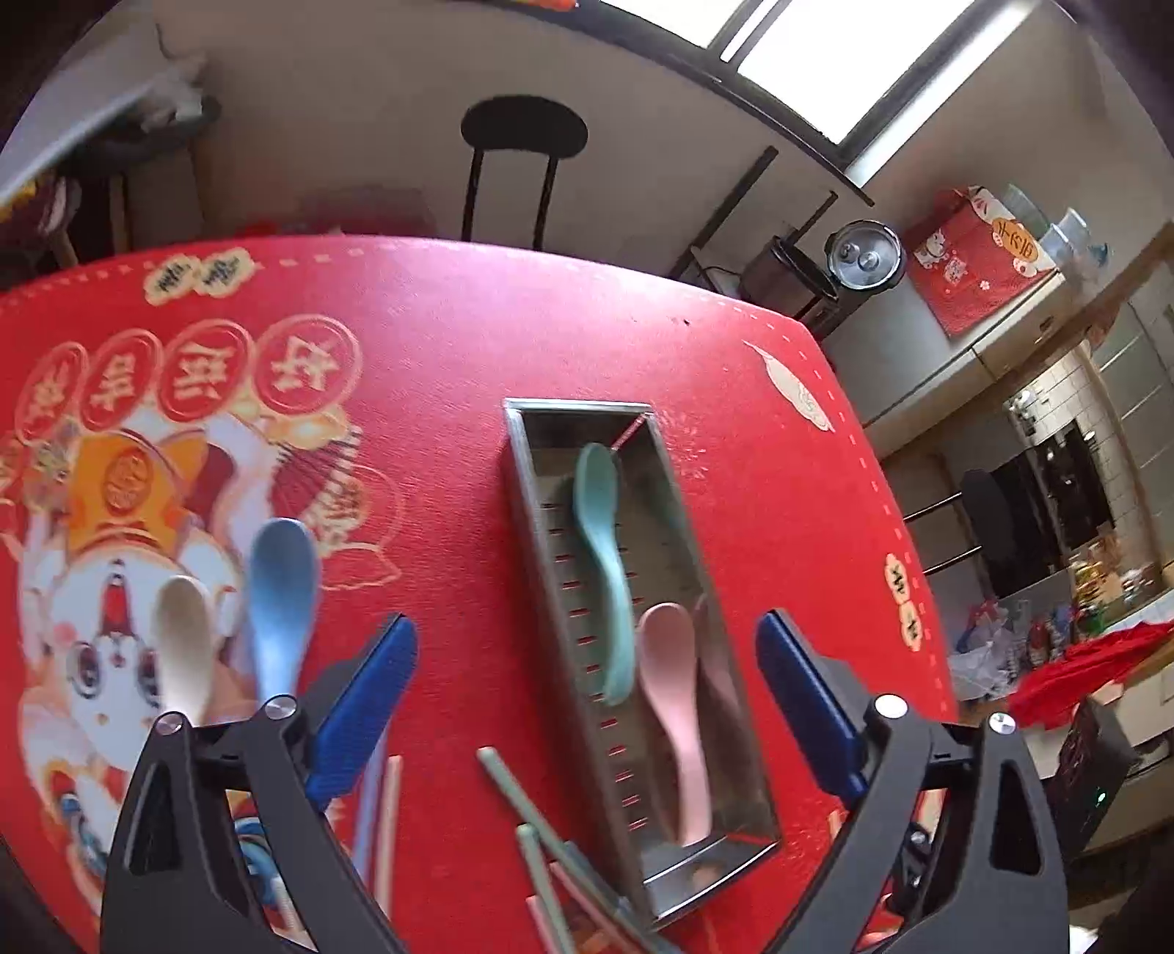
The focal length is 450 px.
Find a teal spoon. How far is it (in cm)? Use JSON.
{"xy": [604, 566], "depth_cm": 24.3}
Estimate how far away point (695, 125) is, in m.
0.840
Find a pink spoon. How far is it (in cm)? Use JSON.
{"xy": [674, 698], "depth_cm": 22.4}
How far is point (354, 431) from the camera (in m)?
0.231
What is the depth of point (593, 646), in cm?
23.5
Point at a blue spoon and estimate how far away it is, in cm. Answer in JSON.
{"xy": [282, 588], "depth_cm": 16.8}
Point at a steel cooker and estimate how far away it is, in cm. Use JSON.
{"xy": [861, 257], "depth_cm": 109.8}
